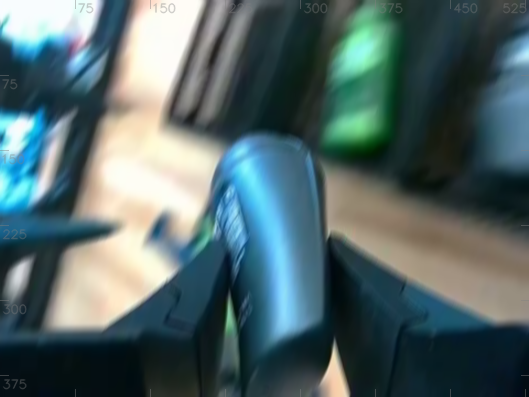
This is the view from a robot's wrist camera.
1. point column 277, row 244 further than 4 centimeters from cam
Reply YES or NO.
YES
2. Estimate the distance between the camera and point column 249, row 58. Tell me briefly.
34.6 centimeters.
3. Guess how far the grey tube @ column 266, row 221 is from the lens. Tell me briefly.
9.2 centimeters, roughly.
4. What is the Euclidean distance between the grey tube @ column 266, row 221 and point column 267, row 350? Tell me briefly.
Looks like 3.0 centimeters.
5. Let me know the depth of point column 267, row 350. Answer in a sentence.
It's 7.8 centimeters away.
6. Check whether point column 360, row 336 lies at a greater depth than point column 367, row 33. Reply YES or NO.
NO
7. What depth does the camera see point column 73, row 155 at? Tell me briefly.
Maybe 52.2 centimeters.
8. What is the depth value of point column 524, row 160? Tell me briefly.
Roughly 16.7 centimeters from the viewpoint.
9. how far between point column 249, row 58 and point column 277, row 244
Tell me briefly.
About 29.7 centimeters apart.
